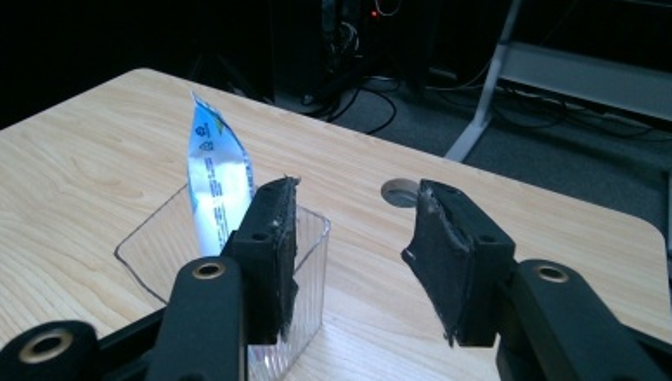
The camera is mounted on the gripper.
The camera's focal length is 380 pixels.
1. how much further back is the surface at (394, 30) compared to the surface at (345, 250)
roughly 1.349 m
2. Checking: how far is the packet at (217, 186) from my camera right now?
roughly 0.246 m
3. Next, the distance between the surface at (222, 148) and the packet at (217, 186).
roughly 0.025 m
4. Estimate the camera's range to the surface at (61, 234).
roughly 0.378 m
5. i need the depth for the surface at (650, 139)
roughly 1.629 m
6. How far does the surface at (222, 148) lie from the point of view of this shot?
roughly 0.241 m
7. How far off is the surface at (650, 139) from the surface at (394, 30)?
roughly 1.188 m
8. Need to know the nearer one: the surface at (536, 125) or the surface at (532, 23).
the surface at (532, 23)
